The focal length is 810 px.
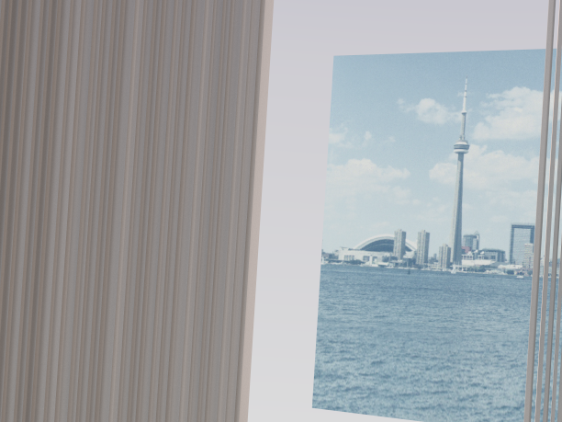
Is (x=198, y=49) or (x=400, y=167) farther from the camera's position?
(x=400, y=167)

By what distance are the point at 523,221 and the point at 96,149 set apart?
29.7 m

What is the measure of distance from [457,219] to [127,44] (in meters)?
30.0

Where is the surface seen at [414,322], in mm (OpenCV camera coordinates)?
(5317, 4421, 31948)

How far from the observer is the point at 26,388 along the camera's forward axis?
246 centimetres

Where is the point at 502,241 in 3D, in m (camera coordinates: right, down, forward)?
(8.54, 1.15, 30.79)

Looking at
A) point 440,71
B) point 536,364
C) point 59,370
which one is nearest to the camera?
point 59,370

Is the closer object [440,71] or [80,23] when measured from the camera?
[80,23]

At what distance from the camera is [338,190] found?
33811 millimetres

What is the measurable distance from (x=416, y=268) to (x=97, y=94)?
1193 inches

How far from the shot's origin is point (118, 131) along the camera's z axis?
253 cm

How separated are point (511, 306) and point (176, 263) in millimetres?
29570

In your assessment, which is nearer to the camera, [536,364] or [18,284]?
[18,284]

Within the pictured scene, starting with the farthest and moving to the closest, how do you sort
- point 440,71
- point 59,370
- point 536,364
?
point 440,71, point 536,364, point 59,370

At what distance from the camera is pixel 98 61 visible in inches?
100.0

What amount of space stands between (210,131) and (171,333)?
2.08ft

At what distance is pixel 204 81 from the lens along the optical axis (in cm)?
256

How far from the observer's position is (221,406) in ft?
8.22

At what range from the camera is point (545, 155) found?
8.74 ft

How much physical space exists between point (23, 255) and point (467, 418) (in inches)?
1196

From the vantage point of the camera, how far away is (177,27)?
2.57 meters

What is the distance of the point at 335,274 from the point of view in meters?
33.5

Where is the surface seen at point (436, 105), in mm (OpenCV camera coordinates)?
(6211, -4211, 32392)
